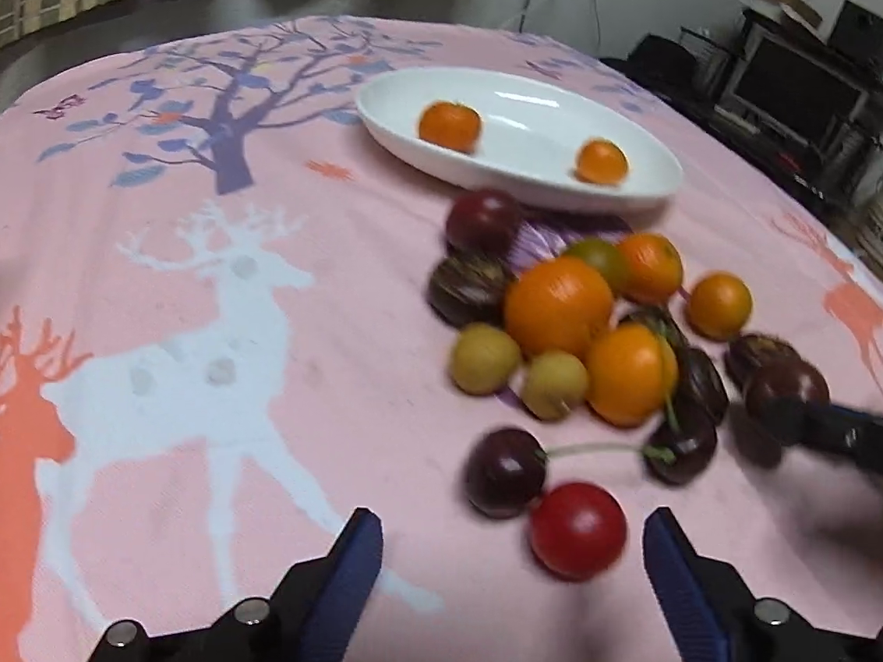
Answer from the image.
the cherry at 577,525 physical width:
2.9 cm
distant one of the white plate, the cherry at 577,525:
The white plate
